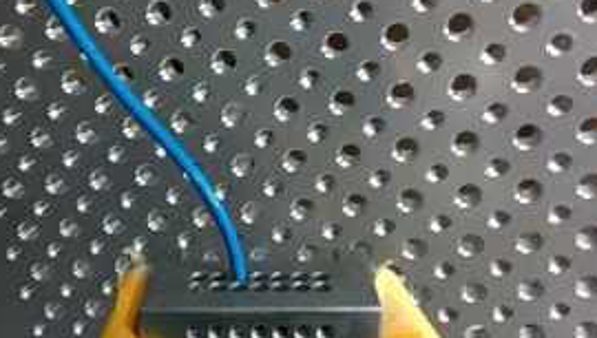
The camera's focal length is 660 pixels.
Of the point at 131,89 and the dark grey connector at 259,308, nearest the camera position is the dark grey connector at 259,308.
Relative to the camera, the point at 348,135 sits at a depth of 0.244 m.
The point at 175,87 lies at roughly 0.245 m from the camera.
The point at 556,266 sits 0.254 m from the camera.
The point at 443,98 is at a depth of 0.234 m.
